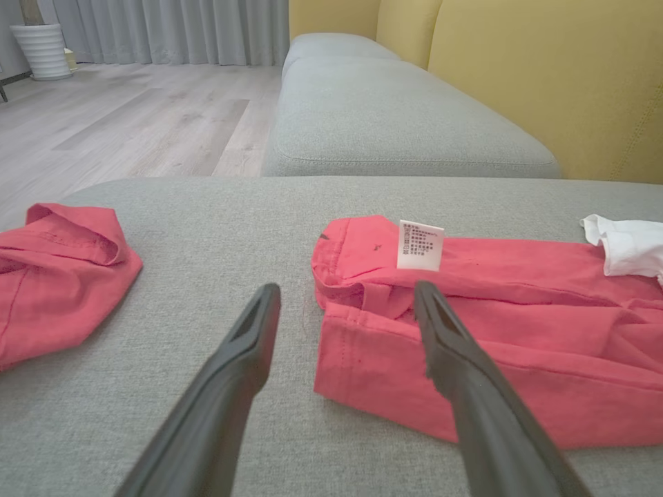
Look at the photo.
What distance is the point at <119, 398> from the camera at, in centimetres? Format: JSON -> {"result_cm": 17.5}
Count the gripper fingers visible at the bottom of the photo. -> two
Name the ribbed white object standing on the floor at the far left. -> a plant pot
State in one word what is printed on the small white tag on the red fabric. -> text
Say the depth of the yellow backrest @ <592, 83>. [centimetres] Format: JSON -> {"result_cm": 59.9}
